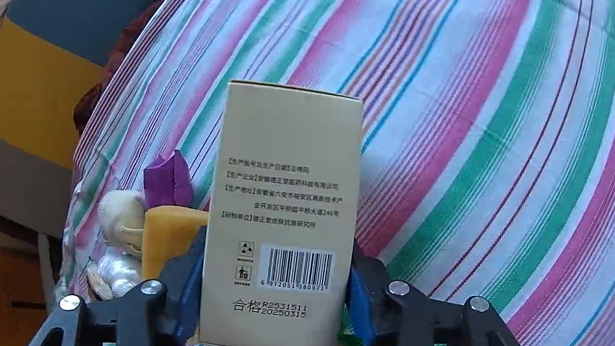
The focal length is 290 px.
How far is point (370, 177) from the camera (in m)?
0.133
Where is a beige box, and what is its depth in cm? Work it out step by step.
Location: (280, 218)
Edge pixels: (208, 211), (355, 230)
Apparent size = √((355 − 208)² + (230 − 211)²) = 148 px
Physical size ≈ 4.9 cm
Distance from the camera = focal length × physical size / apparent size = 290 × 4.9 / 148 = 9.6 cm
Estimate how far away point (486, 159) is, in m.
0.099
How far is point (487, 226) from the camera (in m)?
0.092
